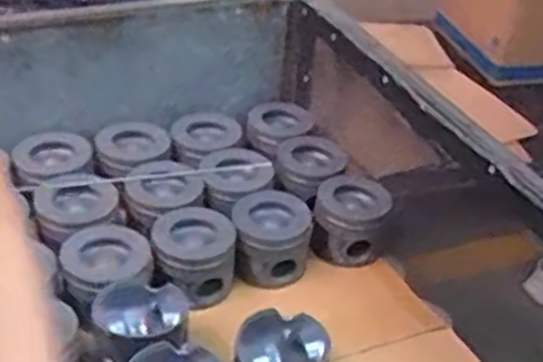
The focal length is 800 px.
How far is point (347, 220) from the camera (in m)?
0.948
